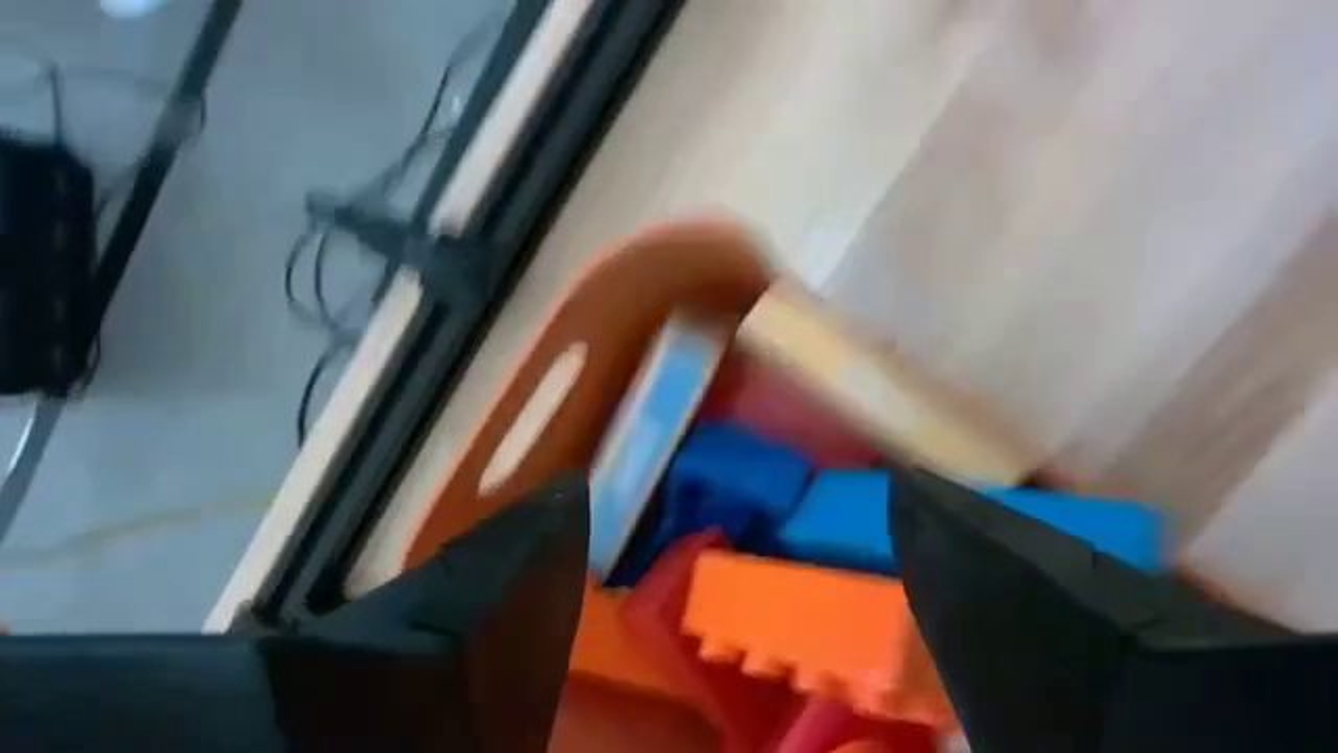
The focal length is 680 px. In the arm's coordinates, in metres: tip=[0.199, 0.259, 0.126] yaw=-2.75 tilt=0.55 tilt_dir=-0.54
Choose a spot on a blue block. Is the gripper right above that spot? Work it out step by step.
Blue block: at (833, 534)
Where the gripper would land: (803, 478)
Offset right in the image ≈ 0.008 m
Offset up in the image ≈ -0.013 m
Image right, in the arm's axes = (cos(yaw), sin(yaw)) = (cos(-2.75), sin(-2.75)) = (-0.924, -0.382)
Image up, in the arm's axes = (-sin(yaw), cos(yaw)) = (0.382, -0.924)
Move = offset right * image right + offset up * image up = 0.008 * (-0.924, -0.382) + (-0.013) * (0.382, -0.924) = (-0.012, 0.009) m
Goal = tip + move = (0.199, 0.259) + (-0.012, 0.009) = (0.187, 0.268) m
Length of the move = sqrt((-0.012)^2 + 0.009^2) = 0.015 m
Lined up (within 0.02 m)? 0.015 < 0.02, so yes
